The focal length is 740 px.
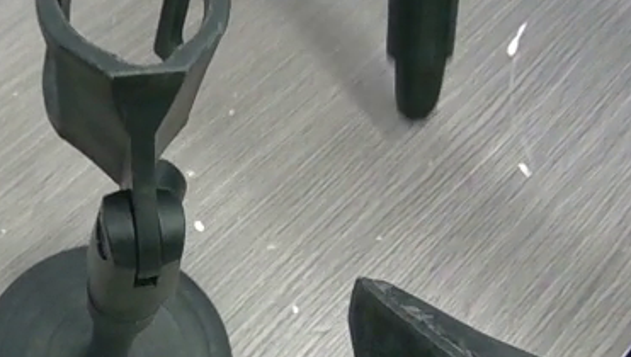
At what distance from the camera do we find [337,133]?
0.412 m

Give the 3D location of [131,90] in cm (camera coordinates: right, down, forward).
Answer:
(-3.6, -1.7, 14.1)

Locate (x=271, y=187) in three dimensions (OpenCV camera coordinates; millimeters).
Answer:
(-24, 5, 386)

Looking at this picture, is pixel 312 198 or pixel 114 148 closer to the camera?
pixel 114 148

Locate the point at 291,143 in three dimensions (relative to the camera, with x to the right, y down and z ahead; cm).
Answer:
(-1.4, -1.8, 40.1)

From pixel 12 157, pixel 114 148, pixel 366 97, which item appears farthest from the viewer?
pixel 366 97

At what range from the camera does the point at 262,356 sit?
0.345 m

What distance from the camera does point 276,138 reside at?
0.400 metres

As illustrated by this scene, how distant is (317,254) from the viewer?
37.7cm

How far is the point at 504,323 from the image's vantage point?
0.390m

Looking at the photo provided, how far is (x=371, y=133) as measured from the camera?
1.373ft

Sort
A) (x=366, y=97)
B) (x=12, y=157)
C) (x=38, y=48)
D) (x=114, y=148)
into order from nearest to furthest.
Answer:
(x=114, y=148)
(x=12, y=157)
(x=38, y=48)
(x=366, y=97)

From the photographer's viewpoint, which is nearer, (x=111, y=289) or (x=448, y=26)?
(x=111, y=289)

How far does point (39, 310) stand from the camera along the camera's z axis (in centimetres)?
30.8

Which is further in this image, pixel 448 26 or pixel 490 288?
pixel 490 288

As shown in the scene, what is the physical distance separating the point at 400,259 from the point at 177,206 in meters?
0.235

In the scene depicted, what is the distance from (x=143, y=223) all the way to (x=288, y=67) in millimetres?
272

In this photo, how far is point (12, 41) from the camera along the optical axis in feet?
1.247

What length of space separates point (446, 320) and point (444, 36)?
0.272 metres

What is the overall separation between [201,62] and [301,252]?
237 millimetres

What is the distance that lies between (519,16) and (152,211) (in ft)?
1.236

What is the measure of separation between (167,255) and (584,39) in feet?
1.288

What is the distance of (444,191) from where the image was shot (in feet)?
1.362
